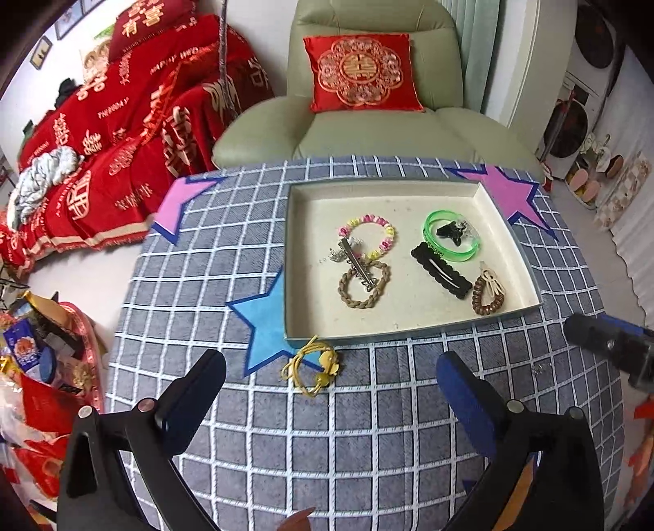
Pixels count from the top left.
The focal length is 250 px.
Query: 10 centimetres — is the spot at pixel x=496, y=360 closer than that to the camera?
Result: no
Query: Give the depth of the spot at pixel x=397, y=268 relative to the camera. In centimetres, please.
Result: It's about 19.5 centimetres away.
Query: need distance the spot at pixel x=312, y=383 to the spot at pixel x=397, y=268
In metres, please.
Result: Straight line: 0.108 metres.
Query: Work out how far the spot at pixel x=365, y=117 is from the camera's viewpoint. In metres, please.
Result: I'd say 0.593 metres.
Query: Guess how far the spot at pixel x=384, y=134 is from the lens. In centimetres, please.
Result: Around 51.2 centimetres.
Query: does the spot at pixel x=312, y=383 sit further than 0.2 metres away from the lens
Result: no
